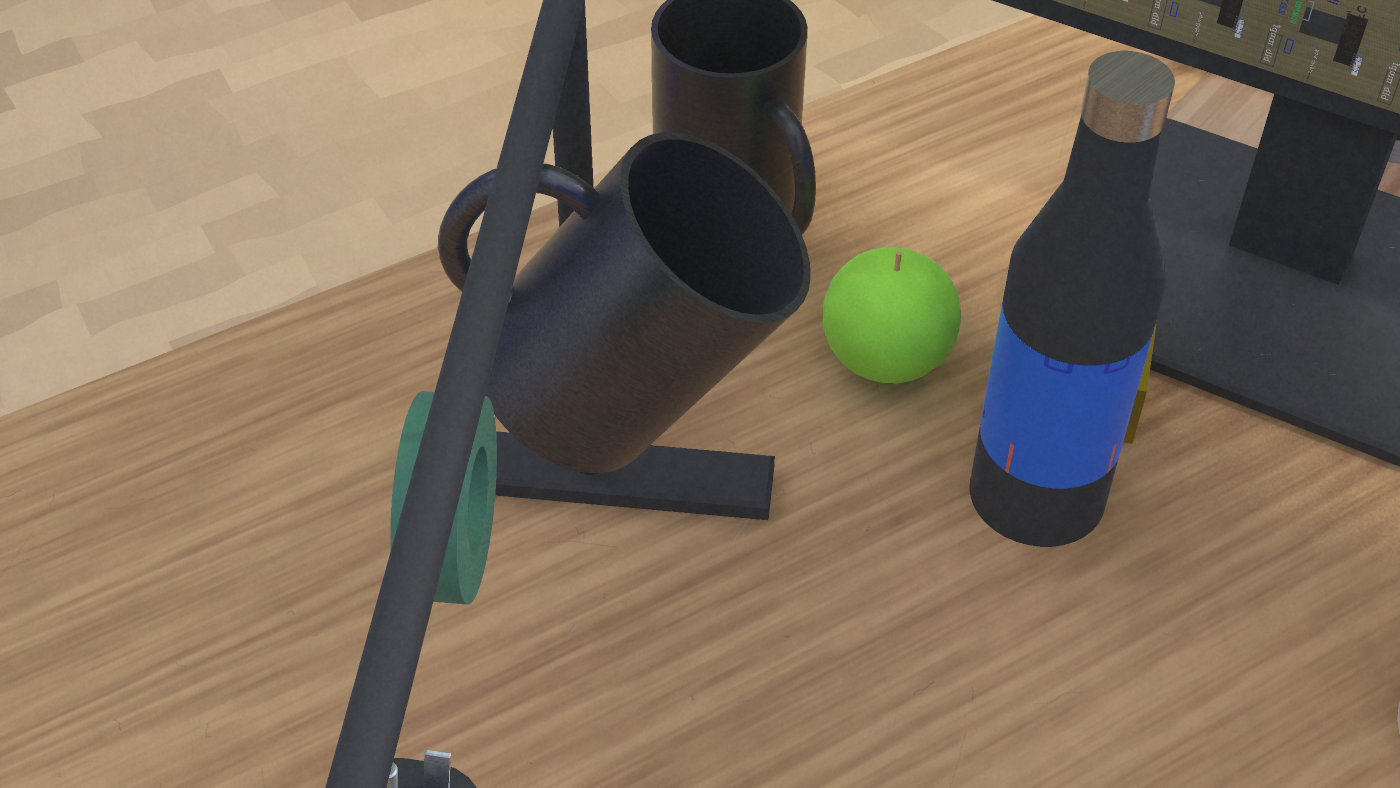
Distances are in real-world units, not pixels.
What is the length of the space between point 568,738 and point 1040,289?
255 millimetres

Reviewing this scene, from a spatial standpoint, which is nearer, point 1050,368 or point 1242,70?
point 1050,368

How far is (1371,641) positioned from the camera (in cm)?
77.1

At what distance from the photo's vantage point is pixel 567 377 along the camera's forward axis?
621 mm

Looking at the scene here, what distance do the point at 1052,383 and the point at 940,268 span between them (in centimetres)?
13.2

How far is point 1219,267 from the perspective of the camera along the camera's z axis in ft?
2.962

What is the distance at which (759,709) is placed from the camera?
2.450 ft

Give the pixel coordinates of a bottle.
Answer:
(1077, 319)

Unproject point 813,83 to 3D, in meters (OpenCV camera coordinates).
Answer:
(0.139, -0.380, 2.274)

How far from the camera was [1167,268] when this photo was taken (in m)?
0.902

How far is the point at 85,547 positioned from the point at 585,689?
229mm

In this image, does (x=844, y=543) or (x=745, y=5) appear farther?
(x=745, y=5)

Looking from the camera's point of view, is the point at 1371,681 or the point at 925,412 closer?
the point at 1371,681

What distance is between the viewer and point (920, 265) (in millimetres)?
837

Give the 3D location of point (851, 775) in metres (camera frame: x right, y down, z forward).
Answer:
(0.059, 0.149, 0.727)

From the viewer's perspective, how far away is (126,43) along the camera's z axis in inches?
91.20

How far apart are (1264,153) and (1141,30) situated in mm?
85

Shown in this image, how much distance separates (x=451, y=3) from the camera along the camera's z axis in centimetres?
237.7
